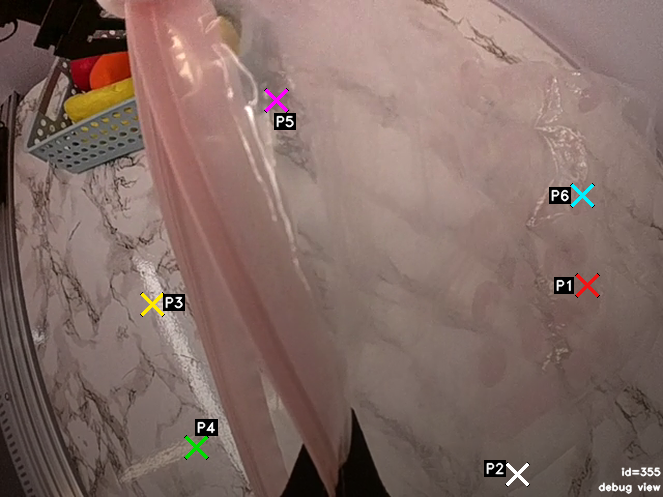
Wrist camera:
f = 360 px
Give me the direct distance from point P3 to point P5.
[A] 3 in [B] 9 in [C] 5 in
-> B
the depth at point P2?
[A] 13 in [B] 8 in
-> B
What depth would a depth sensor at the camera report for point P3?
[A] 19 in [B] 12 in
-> B
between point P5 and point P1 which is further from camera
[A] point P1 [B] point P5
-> B
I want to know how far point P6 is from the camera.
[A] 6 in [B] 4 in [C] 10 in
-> C
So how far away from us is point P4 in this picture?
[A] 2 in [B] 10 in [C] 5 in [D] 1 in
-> B
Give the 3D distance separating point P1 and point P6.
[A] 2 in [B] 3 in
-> B
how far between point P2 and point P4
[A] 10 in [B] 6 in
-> A
